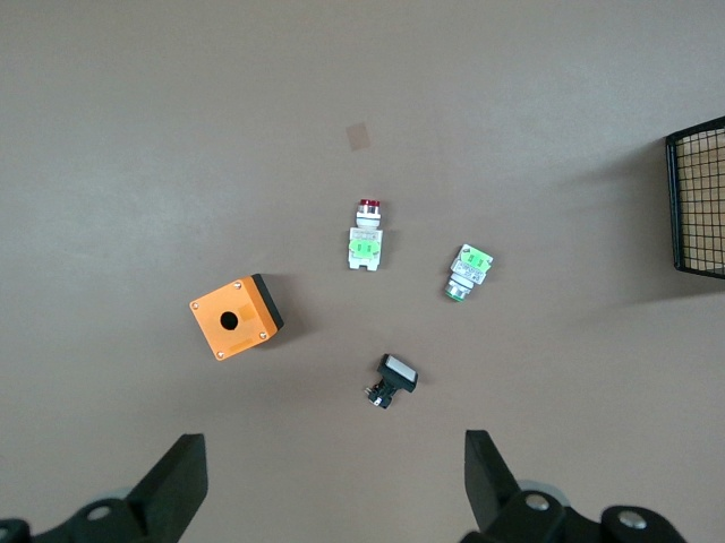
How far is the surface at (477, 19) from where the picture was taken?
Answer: 495mm.
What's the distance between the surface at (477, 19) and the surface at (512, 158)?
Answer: 162mm.
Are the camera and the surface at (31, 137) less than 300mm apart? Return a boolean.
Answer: False
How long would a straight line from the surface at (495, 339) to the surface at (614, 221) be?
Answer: 197mm.
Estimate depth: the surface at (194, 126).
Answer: 542mm.
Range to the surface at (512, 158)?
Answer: 512mm.
